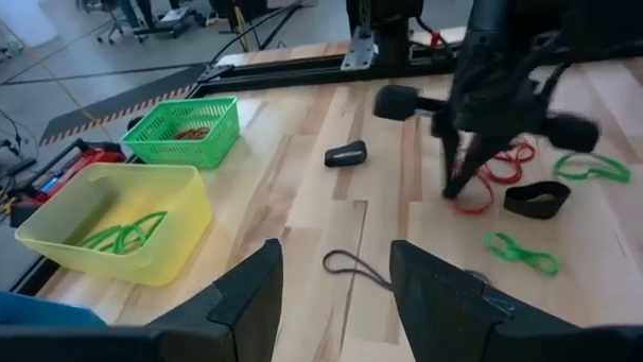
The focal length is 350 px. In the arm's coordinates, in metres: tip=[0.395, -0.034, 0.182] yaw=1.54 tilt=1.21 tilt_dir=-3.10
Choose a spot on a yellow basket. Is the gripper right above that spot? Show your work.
Yellow basket: at (116, 192)
Where the gripper would land: below the picture
Error right in the picture ≈ -0.308 m
Error up in the picture ≈ 0.282 m
Picture right, in the arm's axes = (cos(yaw), sin(yaw)) = (cos(1.54), sin(1.54)) = (0.031, 1.000)
Picture up, in the arm's axes = (-sin(yaw), cos(yaw)) = (-1.000, 0.031)
Move = error right × picture right + error up × picture up = -0.308 × (0.031, 1.000) + 0.282 × (-1.000, 0.031) = (-0.292, -0.299) m
Goal = tip + move = (0.395, -0.034) + (-0.292, -0.299) = (0.103, -0.333) m
Distance to move = √((-0.292)² + (-0.299)²) = 0.418 m
Lined up (within 0.02 m)? 0.418 ≥ 0.02, so no
